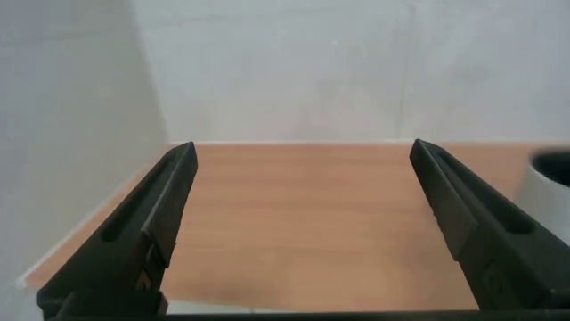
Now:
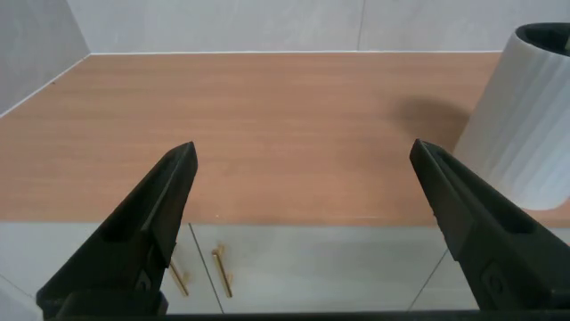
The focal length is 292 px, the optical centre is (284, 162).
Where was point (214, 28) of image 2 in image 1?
[270, 122]
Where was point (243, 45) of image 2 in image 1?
[294, 135]
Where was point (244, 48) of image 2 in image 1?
[294, 137]
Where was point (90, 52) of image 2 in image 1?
[169, 139]
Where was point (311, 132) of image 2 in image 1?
[354, 223]
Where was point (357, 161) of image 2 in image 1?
[397, 254]
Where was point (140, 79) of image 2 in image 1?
[209, 166]
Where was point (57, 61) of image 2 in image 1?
[146, 149]
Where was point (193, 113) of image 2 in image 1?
[253, 200]
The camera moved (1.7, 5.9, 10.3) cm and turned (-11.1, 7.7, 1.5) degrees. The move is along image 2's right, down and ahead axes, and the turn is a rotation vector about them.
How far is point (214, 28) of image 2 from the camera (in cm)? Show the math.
Match in image 1: (270, 122)
Lens distortion: small
Without the rotation = (270, 122) rotated by (11.1, -7.7, -1.5) degrees = (227, 62)
Disparity in y = 62 - 28 = 34 px
Pixels from centre = 62 - 162 = -100 px
Depth = (focal length × move down - pixels from centre × move ahead) / disparity = (292 × 5.9 - (-100) × 10.3) / 34 = (1722.8 - (-1030)) / 34 = 2752.8 / 34 = 81.0 cm
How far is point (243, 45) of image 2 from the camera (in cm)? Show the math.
Match in image 1: (294, 135)
Lens distortion: small
Without the rotation = (294, 135) rotated by (11.1, -7.7, -1.5) degrees = (253, 76)
Disparity in y = 76 - 45 = 31 px
Pixels from centre = 76 - 162 = -86 px
Depth = (focal length × move down - pixels from centre × move ahead) / disparity = (292 × 5.9 - (-86) × 10.3) / 31 = (1722.8 - (-885.8)) / 31 = 2608.6 / 31 = 84.1 cm
